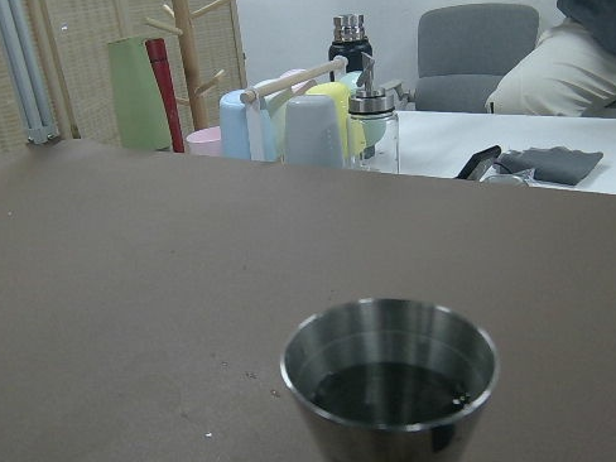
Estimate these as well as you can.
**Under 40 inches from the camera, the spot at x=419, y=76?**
no

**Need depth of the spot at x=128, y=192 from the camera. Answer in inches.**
around 24.4 inches

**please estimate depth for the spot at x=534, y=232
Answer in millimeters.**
around 444 millimeters

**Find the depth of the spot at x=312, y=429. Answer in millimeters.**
around 126 millimeters

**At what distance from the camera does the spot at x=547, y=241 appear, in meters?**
around 0.427 meters

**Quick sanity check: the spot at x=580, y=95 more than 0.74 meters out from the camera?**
yes

